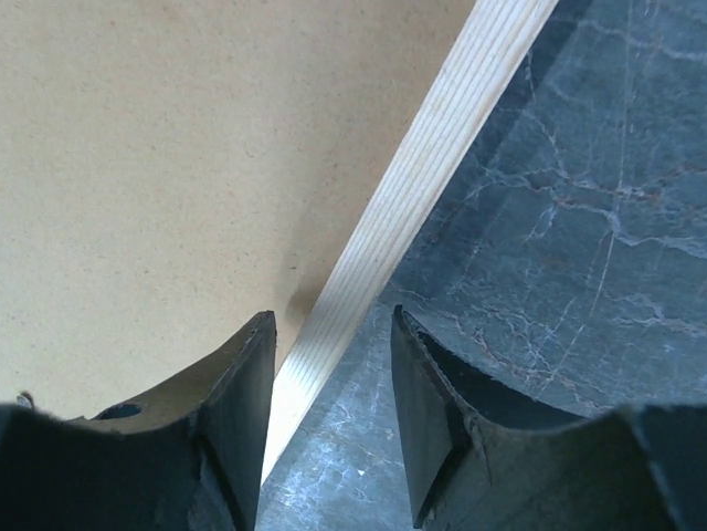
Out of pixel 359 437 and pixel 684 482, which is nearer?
pixel 684 482

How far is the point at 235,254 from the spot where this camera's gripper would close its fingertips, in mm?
40

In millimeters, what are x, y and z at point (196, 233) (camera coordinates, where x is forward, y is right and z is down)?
(159, -53, -11)

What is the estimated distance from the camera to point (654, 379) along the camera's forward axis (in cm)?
14.6

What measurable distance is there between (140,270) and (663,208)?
0.541 feet

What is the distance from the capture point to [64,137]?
0.157m

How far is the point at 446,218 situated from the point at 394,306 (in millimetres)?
35

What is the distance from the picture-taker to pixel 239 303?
16.5 cm

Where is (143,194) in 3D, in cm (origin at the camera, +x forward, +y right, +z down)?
(15.8, -7.1, -2.4)

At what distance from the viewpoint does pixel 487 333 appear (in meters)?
0.155

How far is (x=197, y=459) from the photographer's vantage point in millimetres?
63

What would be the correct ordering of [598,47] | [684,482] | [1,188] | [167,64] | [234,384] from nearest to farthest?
[684,482], [234,384], [598,47], [167,64], [1,188]

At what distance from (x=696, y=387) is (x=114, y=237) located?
19.4cm

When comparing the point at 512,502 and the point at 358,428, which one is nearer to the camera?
the point at 512,502

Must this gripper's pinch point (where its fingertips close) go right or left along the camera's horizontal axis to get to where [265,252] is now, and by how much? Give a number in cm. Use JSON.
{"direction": "left", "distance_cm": 2.2}

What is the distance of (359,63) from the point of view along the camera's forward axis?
12.7cm

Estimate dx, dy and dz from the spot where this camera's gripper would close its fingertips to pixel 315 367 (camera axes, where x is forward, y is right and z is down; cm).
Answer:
(0.5, -0.6, 1.6)

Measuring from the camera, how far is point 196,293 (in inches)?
6.61

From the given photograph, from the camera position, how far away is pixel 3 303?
0.641 ft

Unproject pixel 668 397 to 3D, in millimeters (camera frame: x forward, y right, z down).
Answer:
(146, 95, 40)

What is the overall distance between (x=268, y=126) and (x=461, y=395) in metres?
0.095

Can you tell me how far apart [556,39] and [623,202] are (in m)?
0.046

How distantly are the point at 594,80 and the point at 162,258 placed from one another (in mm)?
142

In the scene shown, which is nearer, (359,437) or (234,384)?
(234,384)

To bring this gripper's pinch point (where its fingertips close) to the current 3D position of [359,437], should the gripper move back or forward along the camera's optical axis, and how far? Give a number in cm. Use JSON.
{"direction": "forward", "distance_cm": 3.5}

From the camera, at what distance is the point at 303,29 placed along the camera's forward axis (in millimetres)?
128

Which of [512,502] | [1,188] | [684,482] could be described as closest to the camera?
[684,482]
